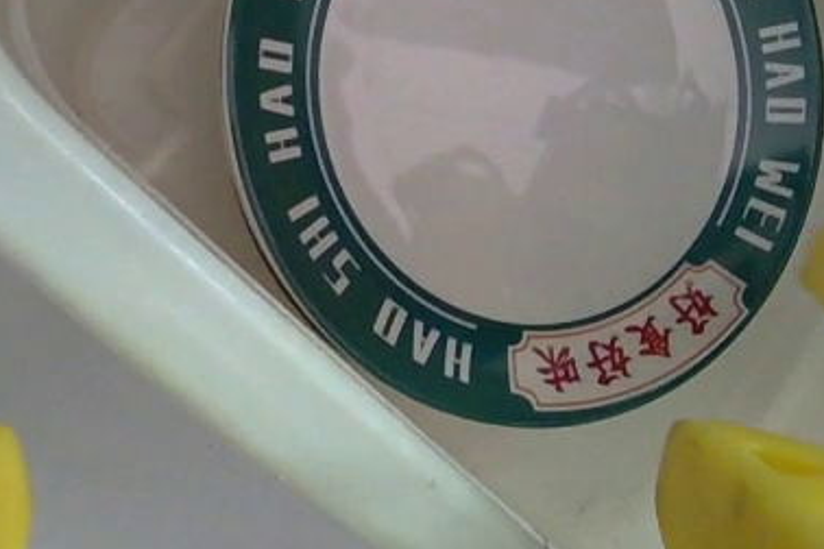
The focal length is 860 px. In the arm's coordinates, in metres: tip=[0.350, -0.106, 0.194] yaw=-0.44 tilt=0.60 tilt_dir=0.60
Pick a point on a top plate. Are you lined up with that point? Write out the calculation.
Top plate: at (524, 49)
Where the gripper would land if lowered vertically: (342, 465)
Error right in the image ≈ 0.100 m
Error up in the image ≈ 0.071 m
Image right, in the arm's axes = (cos(yaw), sin(yaw)) = (cos(-0.44), sin(-0.44)) = (0.905, -0.426)
Image up, in the arm's axes = (-sin(yaw), cos(yaw)) = (0.426, 0.905)
Move = error right · image right + error up · image up = 0.100 · (0.905, -0.426) + 0.071 · (0.426, 0.905) = (0.121, 0.022) m
Target = tip + move = (0.350, -0.106) + (0.121, 0.022) = (0.471, -0.084) m
Distance to move = √(0.121² + 0.022²) = 0.123 m
Lined up (within 0.02 m)? 0.123 ≥ 0.02, so no
